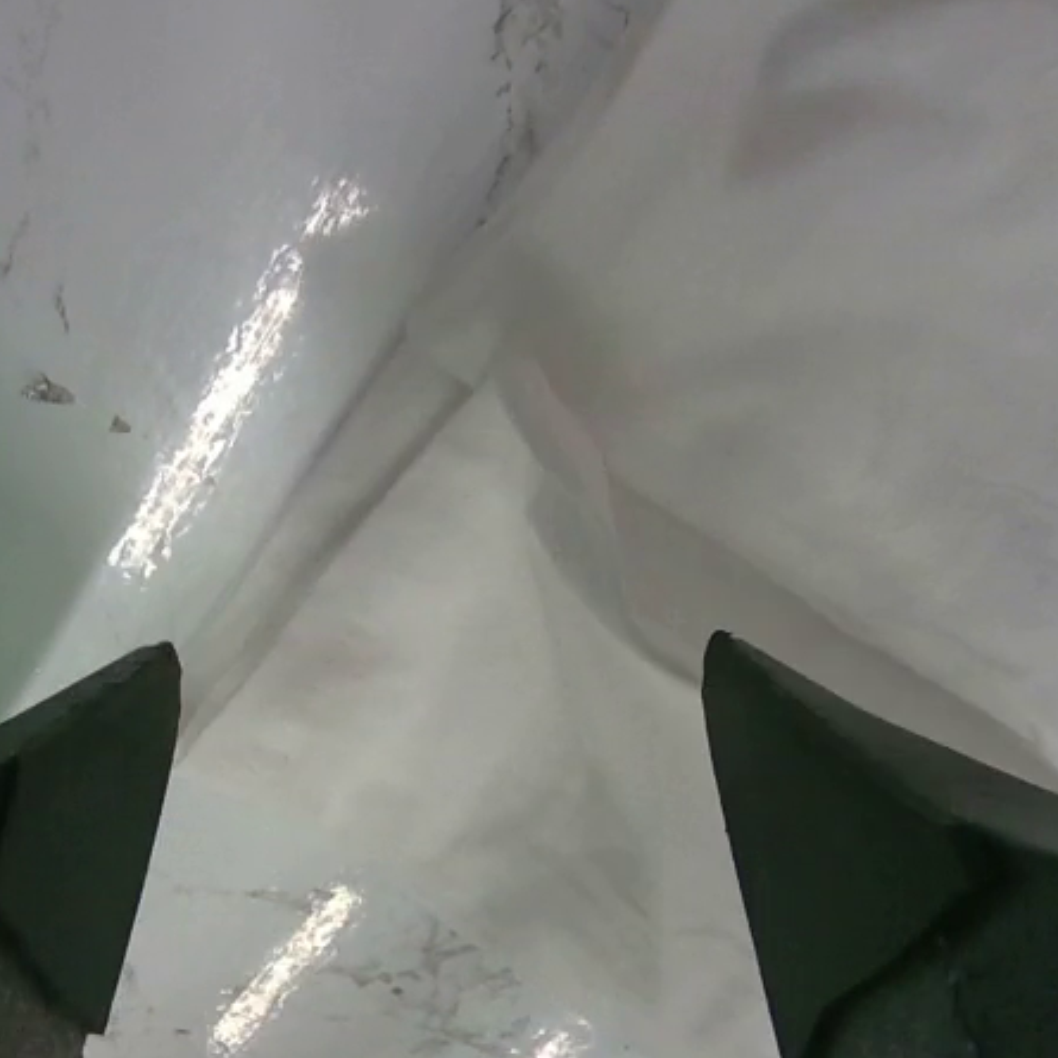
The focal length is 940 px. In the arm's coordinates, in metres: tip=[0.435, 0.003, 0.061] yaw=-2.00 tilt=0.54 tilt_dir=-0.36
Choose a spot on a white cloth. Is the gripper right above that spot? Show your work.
White cloth: at (828, 322)
Spot straight below the gripper: (450, 568)
Offset right in the image ≈ 0.070 m
Offset up in the image ≈ 0.050 m
Image right, in the arm's axes = (cos(yaw), sin(yaw)) = (cos(-2.00), sin(-2.00)) = (-0.416, -0.909)
Image up, in the arm's axes = (-sin(yaw), cos(yaw)) = (0.909, -0.416)
Move = offset right · image right + offset up · image up = 0.070 · (-0.416, -0.909) + 0.050 · (0.909, -0.416) = (0.016, -0.084) m
Target = tip + move = (0.435, 0.003) + (0.016, -0.084) = (0.451, -0.081) m
Length of the move = √(0.016² + (-0.084)²) = 0.086 m
Lined up (within 0.02 m)? 0.086 ≥ 0.02, so no
